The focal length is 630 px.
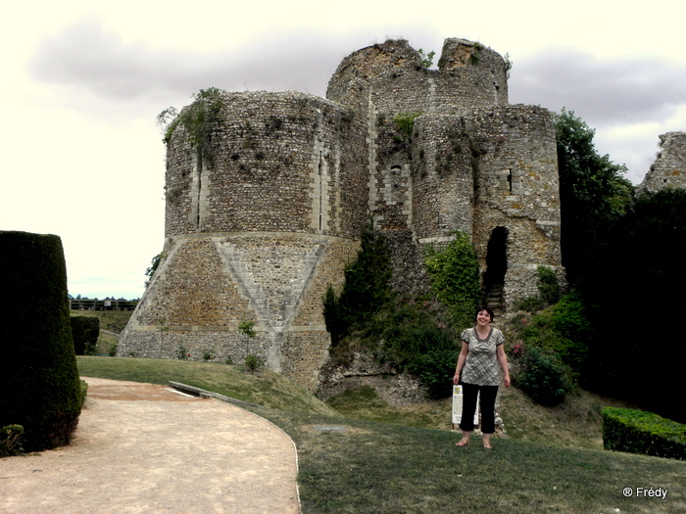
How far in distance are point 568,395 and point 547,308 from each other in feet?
10.7

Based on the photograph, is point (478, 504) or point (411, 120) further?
point (411, 120)

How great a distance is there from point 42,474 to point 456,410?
6070 millimetres

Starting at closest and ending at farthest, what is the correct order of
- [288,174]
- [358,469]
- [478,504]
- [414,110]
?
1. [478,504]
2. [358,469]
3. [288,174]
4. [414,110]

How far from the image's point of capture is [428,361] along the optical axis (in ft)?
62.2

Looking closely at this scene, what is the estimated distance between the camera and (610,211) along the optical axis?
27.0m

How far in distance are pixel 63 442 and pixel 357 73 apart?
23097 millimetres

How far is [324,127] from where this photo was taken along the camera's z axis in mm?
21656

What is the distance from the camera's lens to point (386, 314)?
21594 mm

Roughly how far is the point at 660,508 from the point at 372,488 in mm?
2752

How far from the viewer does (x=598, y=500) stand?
6.13 metres

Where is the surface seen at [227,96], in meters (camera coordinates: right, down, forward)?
(-3.89, -5.43, 21.30)

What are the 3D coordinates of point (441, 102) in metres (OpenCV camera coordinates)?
(4.21, -6.61, 26.94)

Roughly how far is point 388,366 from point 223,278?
599 centimetres

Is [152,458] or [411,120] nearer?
[152,458]

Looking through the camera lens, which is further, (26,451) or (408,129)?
(408,129)

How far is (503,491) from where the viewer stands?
6344 millimetres

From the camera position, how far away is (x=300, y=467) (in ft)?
23.8

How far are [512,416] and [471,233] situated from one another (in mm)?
7244

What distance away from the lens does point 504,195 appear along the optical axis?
2225 cm

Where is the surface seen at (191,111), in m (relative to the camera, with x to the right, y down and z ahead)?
(-5.19, -5.00, 21.61)

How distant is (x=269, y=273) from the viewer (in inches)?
790

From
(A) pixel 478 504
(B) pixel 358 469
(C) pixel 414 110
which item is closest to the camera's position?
(A) pixel 478 504
